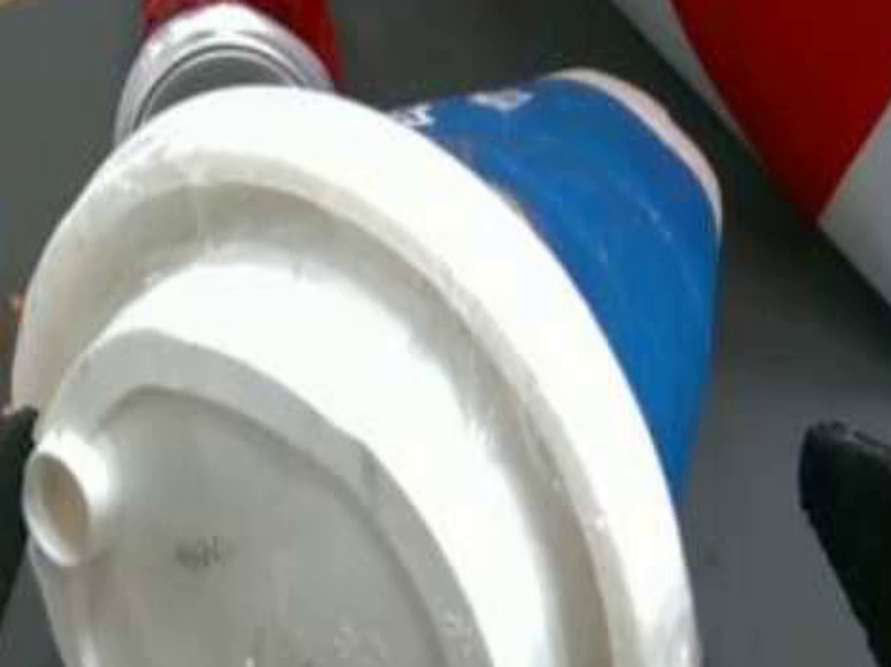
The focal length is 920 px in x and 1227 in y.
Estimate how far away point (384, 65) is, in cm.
30.4
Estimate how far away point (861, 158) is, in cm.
19.2
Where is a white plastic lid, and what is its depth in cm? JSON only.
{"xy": [356, 553], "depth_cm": 9.7}
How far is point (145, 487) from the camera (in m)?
0.108
